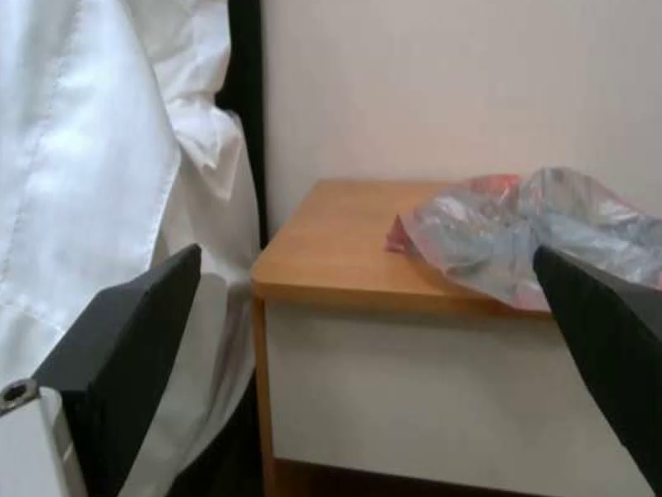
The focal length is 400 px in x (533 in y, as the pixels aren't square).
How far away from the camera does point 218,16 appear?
517 mm

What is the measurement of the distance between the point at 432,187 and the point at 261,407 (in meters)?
0.360

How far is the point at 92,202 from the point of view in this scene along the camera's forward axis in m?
0.119

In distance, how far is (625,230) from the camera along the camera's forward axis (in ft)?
1.172

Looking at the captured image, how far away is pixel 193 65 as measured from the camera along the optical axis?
1.611 feet

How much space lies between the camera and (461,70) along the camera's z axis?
0.603 meters

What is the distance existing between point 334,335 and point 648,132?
0.530 meters

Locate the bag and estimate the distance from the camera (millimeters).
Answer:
[561,232], 359 millimeters

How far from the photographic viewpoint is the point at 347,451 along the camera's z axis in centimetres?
41.0

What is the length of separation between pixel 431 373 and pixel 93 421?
1.090ft

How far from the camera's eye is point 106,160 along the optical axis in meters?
0.120

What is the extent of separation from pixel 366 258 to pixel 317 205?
17.4 centimetres

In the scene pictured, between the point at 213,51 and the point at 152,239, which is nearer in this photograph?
the point at 152,239

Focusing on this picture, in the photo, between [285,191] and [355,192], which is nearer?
[355,192]

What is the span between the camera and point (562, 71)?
578mm

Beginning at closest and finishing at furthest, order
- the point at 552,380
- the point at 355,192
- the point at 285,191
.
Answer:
the point at 552,380
the point at 355,192
the point at 285,191

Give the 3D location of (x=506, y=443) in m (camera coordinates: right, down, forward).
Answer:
(0.164, 0.136, 0.375)

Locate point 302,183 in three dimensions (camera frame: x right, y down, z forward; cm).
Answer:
(-4.9, -8.4, 69.2)
